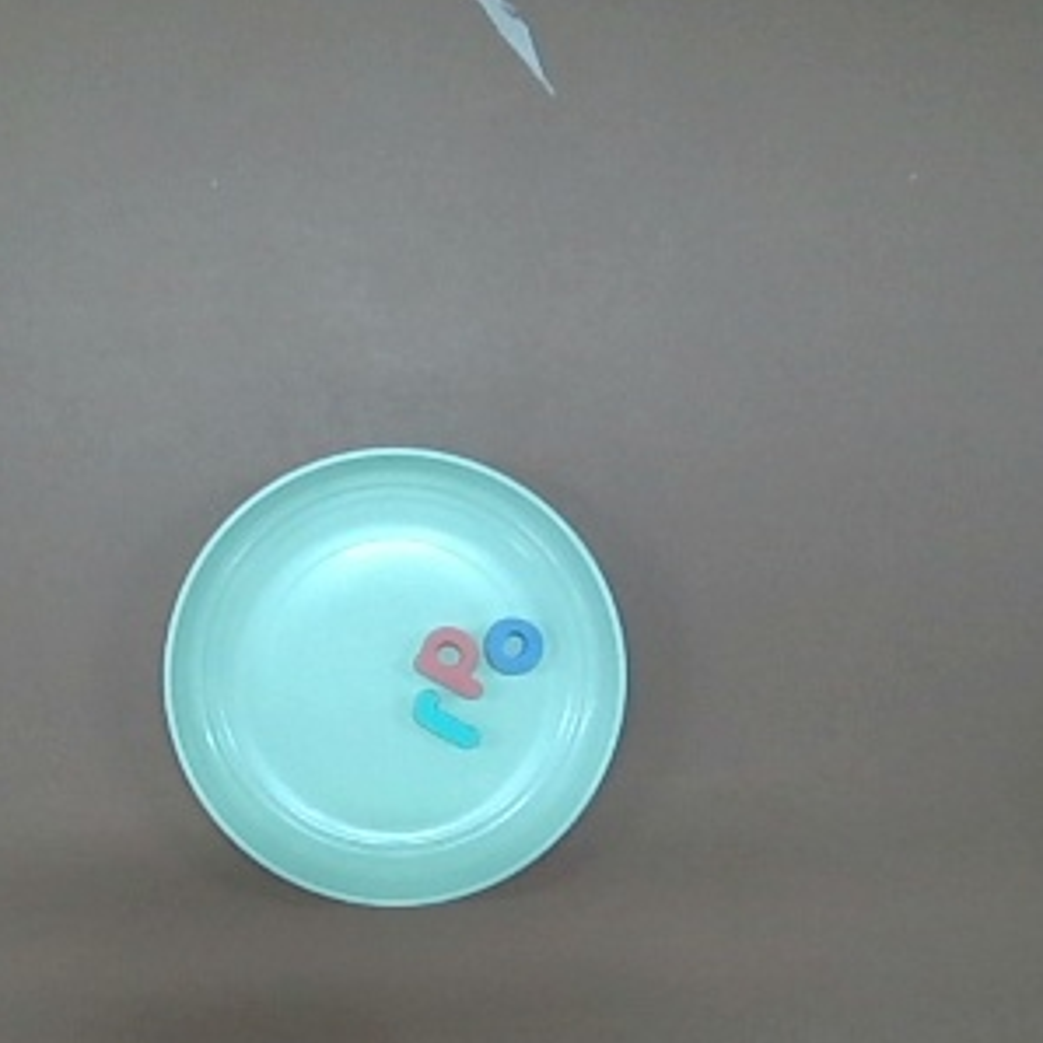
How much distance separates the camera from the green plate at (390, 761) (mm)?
About 606 mm from the camera.
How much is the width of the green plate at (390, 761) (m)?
It measures about 0.197 m.
